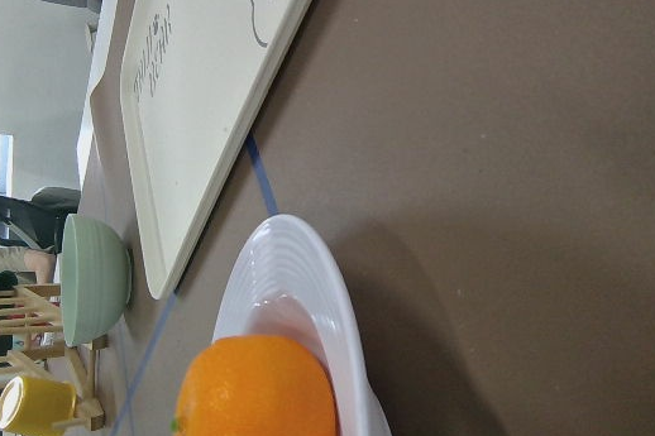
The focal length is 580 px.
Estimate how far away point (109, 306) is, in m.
0.57
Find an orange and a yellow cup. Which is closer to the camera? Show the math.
Orange: pixel (254, 411), depth ≈ 17.8 cm
Yellow cup: pixel (33, 405), depth ≈ 70.1 cm
Compare the depths: 17.8 < 70.1
Closer to the camera: orange
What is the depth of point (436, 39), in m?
0.19
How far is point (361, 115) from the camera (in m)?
0.23
